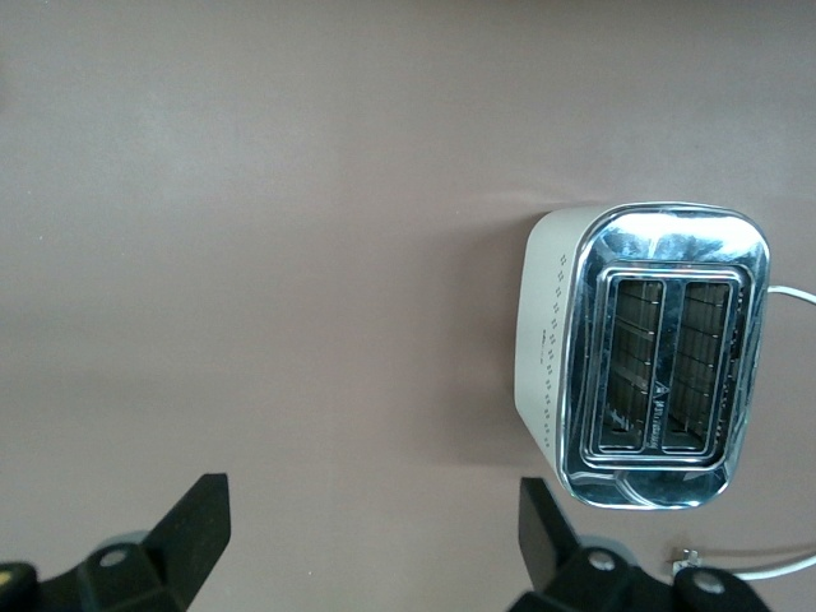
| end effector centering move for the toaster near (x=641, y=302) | 7.6 inches right; 1.5 inches up. |
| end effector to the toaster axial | 8.9 inches. |
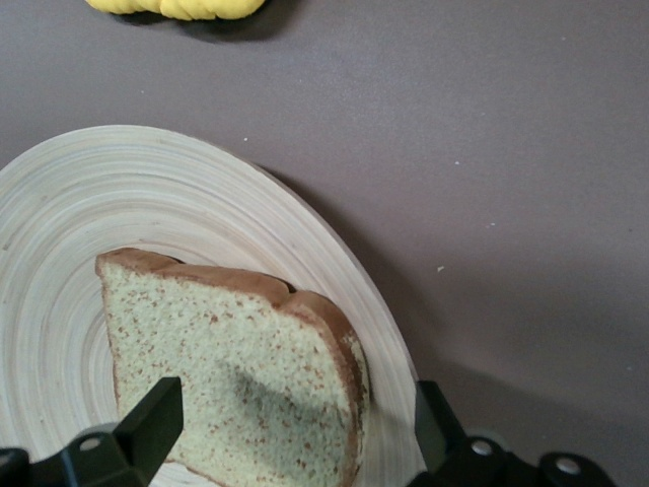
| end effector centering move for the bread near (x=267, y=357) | 0.6 inches left; 0.5 inches up. |
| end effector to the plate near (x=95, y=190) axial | 1.6 inches. |
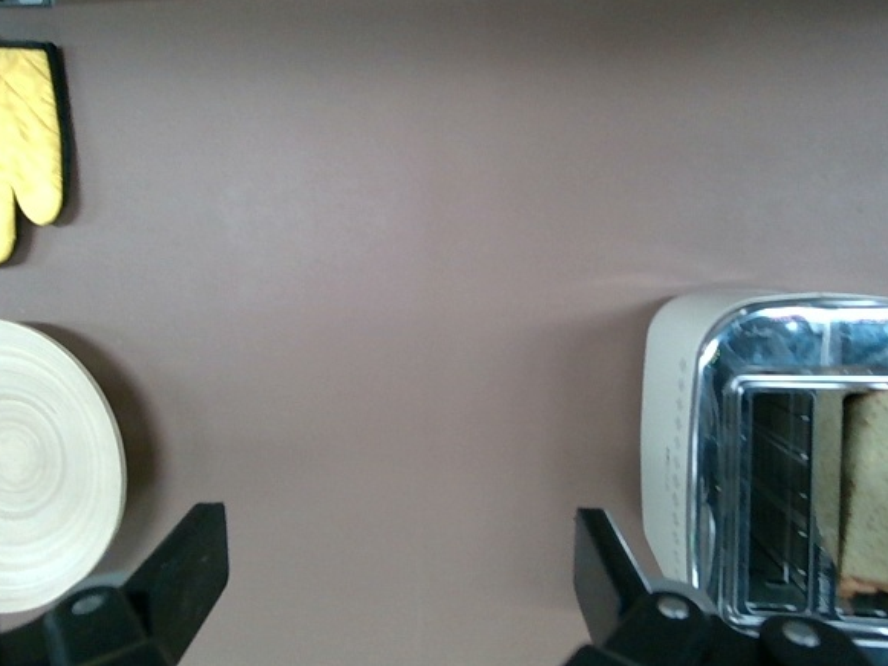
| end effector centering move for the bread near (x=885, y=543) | 10.3 inches right; 3.7 inches down. |
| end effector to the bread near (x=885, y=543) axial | 6.1 inches. |
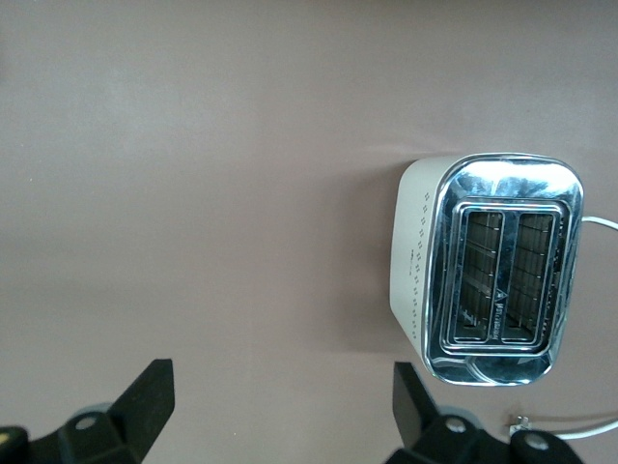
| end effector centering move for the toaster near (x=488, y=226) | 7.6 inches right; 1.6 inches up. |
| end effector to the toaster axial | 8.7 inches. |
